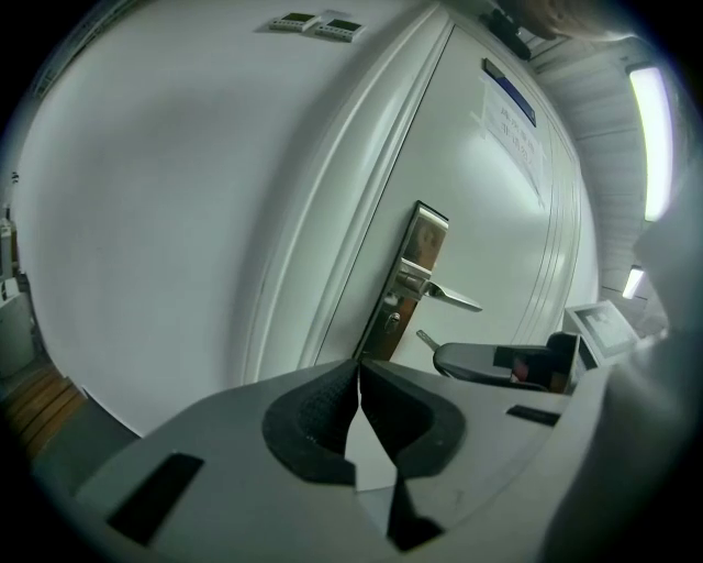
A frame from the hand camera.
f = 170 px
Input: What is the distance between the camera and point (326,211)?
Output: Roughly 20.5 cm.
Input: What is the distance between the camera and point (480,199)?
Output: Roughly 27.2 cm.
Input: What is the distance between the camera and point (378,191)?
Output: Roughly 22.9 cm.
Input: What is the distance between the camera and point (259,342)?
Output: Roughly 21.4 cm.
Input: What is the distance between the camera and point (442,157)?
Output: Roughly 24.0 cm.
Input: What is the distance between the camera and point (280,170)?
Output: Roughly 19.0 cm.
